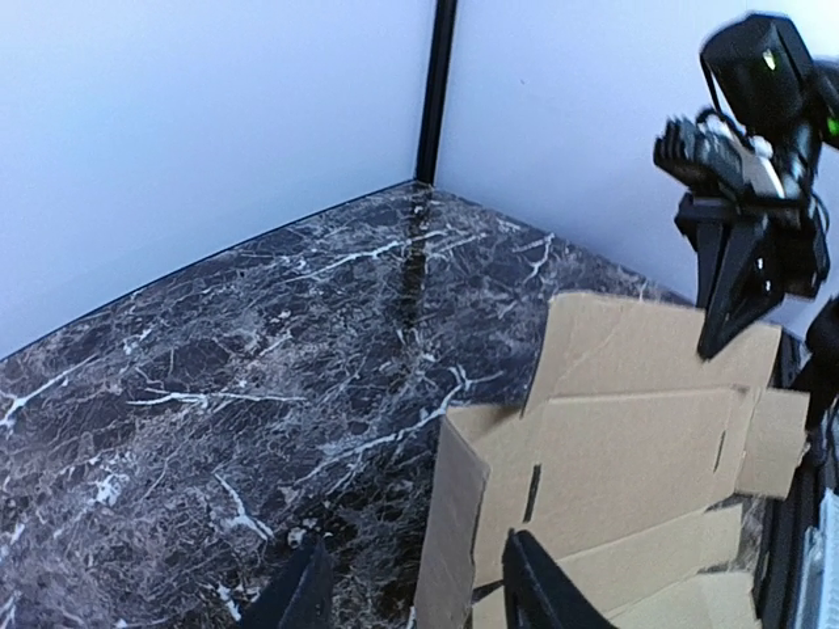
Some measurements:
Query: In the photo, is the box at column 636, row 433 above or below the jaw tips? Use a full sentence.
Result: The box at column 636, row 433 appears above the jaw tips in the photo.
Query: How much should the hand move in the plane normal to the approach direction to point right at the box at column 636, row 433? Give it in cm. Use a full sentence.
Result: The in-plane displacement from the gripper axis to the box at column 636, row 433 amounts to 11.6 cm to the right and 5.4 cm down.
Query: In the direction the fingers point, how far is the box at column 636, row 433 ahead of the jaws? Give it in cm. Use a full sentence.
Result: The remaining forward travel before the fingers are even with the box at column 636, row 433 is 10.5 cm.
